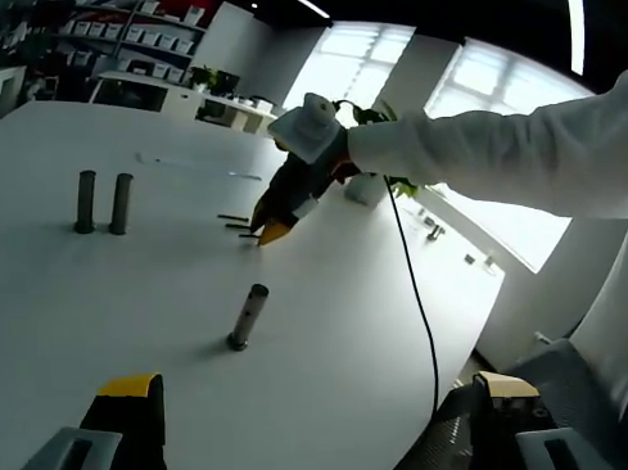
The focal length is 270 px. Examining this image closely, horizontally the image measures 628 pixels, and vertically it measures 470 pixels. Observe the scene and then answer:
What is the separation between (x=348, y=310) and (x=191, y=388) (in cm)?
22.2

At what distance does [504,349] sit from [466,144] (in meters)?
2.40

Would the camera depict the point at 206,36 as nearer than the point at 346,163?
No

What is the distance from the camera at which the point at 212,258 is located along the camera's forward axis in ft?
0.97

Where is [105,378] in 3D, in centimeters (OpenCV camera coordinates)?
(-14.1, 9.2, 12.3)

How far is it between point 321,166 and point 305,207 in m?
0.06

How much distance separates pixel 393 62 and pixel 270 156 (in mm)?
2924

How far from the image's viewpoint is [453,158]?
0.843ft

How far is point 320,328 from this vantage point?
28.1cm

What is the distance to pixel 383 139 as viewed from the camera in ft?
0.97

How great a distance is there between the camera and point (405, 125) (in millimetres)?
283

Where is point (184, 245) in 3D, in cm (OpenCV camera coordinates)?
(-15.0, 1.0, 29.0)

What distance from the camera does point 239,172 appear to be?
60.9 centimetres

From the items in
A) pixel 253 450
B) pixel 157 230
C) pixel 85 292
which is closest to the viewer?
pixel 253 450

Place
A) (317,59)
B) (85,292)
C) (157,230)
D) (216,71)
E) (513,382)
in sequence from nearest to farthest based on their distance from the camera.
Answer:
(513,382) → (85,292) → (157,230) → (216,71) → (317,59)

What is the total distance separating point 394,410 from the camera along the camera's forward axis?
217mm

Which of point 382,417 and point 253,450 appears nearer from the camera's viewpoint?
point 253,450

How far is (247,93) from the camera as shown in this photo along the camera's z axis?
16.068 feet

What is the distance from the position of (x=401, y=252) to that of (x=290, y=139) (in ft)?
1.55

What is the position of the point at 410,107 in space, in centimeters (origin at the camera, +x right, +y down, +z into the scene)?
(102.2, -138.8, 256.4)

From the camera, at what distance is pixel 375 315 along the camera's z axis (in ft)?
1.16

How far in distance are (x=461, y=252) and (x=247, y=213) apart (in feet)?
3.64
